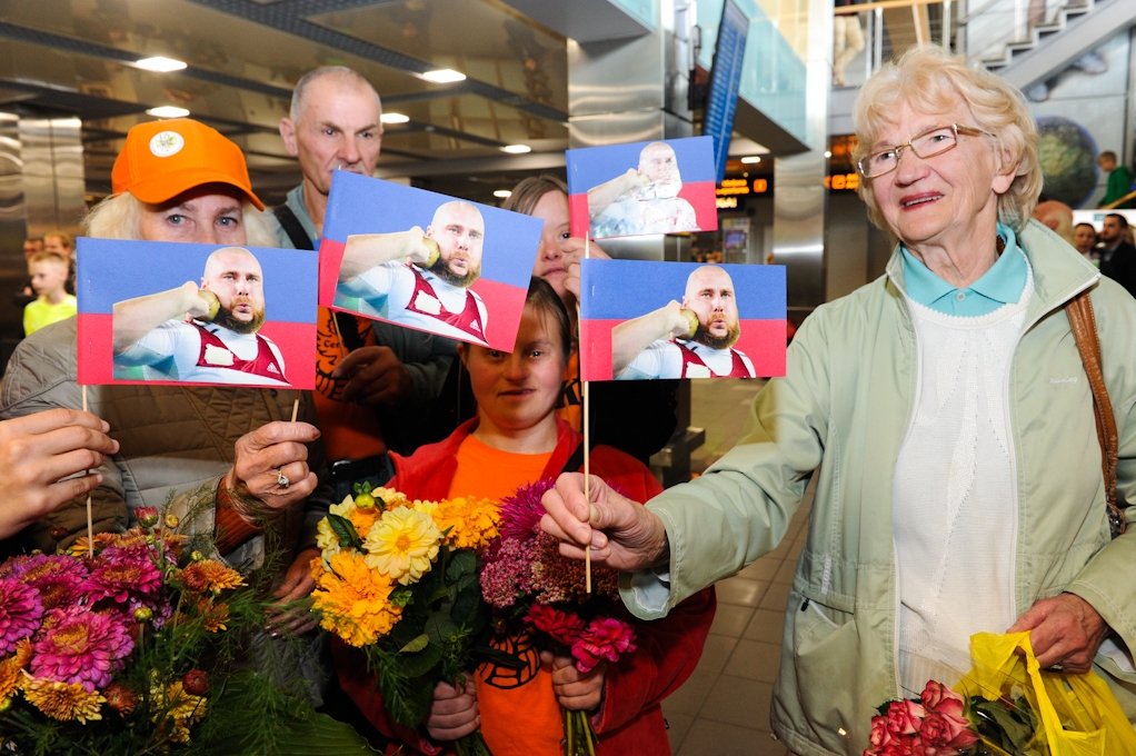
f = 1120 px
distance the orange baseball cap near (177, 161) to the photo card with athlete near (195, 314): 0.38 metres
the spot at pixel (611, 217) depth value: 1.34 metres
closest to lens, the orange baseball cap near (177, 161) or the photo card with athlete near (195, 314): the photo card with athlete
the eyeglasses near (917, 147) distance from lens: 1.39 metres
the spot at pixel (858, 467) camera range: 1.38 metres
